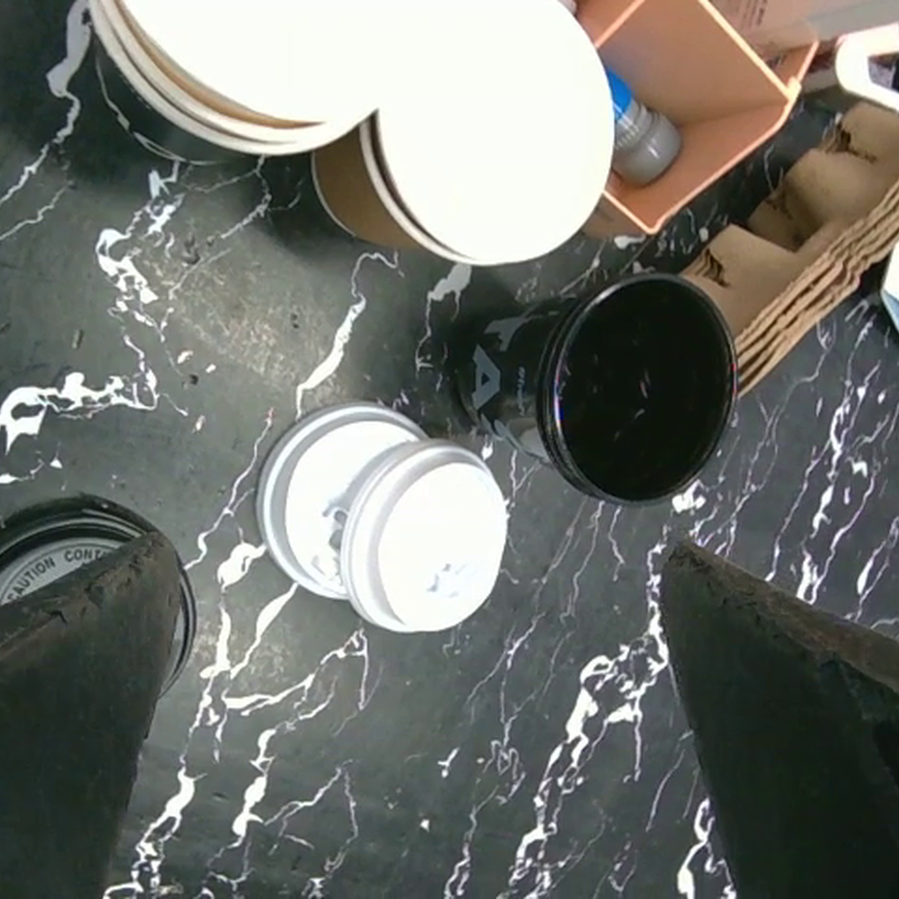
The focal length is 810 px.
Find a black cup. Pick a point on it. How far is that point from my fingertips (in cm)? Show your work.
Where the fingertips would meet: pixel (416, 554), depth ≈ 14.9 cm
Black cup: pixel (594, 375), depth ≈ 35.0 cm
Ahead = object depth - fingertip depth = 35.0 - 14.9 = 20.1 cm
Right of the fingertips ≈ 7.4 cm
Down from the fingertips ≈ -5.3 cm
Distance = sqrt(ahead^2 + right^2 + down^2) = sqrt(20.1^2 + 7.4^2 + (-5.3)^2) = 22.1 cm
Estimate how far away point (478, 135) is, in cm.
25.7
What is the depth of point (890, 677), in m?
0.08
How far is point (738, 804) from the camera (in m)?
0.11
